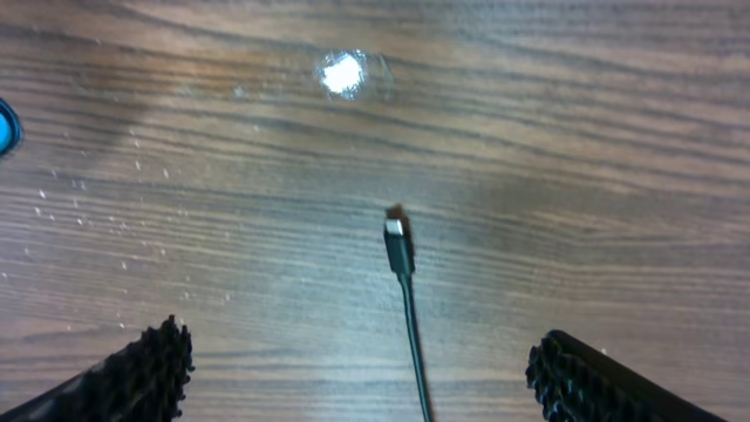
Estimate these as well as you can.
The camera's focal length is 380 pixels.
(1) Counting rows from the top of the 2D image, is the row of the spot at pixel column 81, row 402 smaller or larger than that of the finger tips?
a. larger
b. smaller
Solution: a
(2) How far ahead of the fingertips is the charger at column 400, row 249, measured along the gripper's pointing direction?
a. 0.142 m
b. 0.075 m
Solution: b
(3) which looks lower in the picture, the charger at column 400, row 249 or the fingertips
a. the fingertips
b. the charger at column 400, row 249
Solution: a
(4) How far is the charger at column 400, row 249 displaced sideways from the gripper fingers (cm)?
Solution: 1.2 cm to the right
